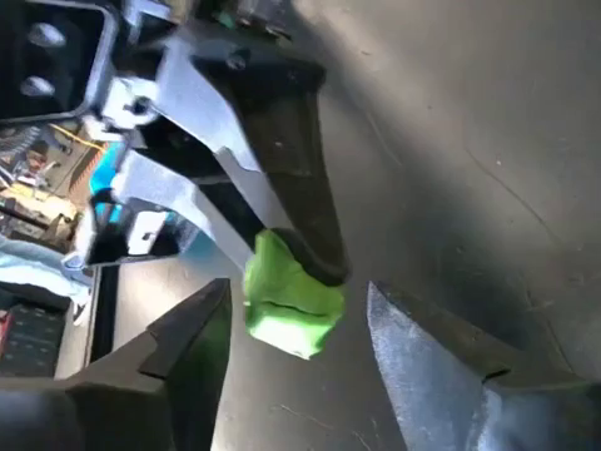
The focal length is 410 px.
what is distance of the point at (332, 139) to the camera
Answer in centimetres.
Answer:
31.9 cm
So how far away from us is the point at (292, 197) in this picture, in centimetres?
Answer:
11.1 cm
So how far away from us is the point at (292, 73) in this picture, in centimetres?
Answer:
13.6 cm
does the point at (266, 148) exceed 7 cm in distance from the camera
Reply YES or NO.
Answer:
YES
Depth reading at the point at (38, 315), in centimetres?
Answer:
277.1 cm
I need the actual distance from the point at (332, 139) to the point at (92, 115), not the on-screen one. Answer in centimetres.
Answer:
20.7 cm
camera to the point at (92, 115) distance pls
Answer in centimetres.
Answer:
13.9 cm
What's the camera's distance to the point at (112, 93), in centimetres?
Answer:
13.4 cm
